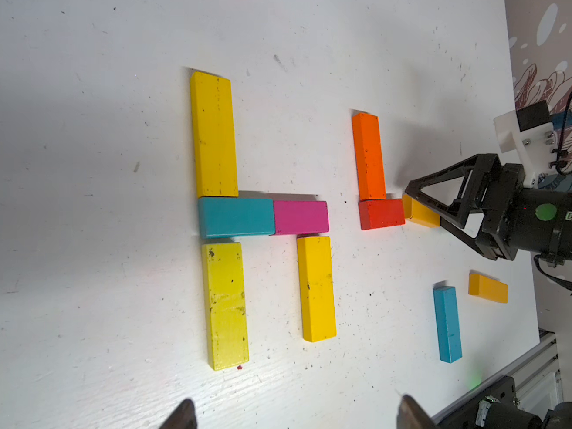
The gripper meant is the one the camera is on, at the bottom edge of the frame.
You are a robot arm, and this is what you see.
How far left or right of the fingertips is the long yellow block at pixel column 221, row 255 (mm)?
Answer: 55 millimeters left
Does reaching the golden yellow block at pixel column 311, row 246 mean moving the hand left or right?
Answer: right
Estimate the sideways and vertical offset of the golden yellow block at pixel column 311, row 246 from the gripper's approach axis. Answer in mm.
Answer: 16 millimeters right; 34 millimeters down
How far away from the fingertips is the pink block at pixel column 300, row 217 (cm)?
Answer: 18.3 centimeters
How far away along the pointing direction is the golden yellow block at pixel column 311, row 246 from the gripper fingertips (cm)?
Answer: 17.6 centimeters
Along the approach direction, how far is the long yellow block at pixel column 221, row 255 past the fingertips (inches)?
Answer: 5.2 inches
